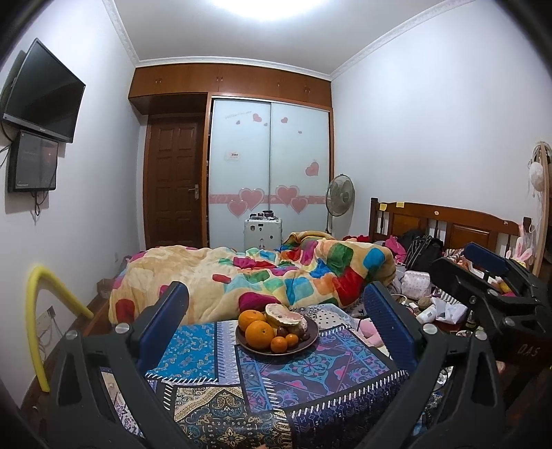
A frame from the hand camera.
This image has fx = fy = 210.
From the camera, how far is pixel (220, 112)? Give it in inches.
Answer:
83.3
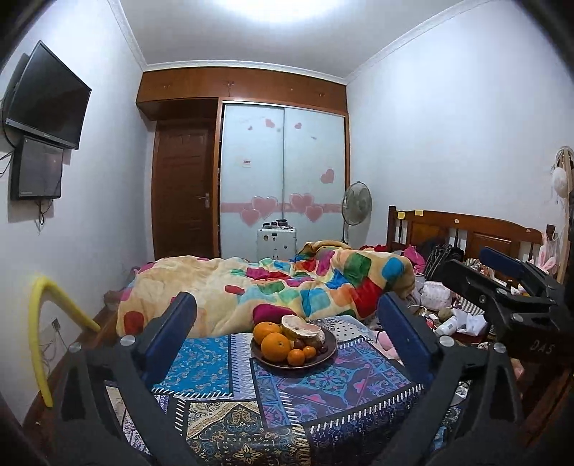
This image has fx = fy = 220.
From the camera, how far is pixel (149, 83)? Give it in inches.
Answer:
68.1
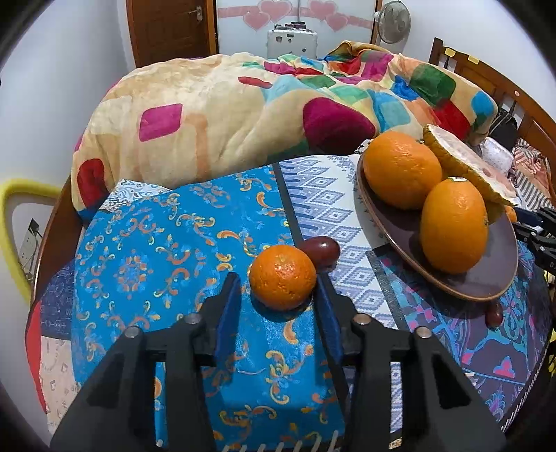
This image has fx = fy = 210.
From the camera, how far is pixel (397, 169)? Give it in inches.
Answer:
4.9
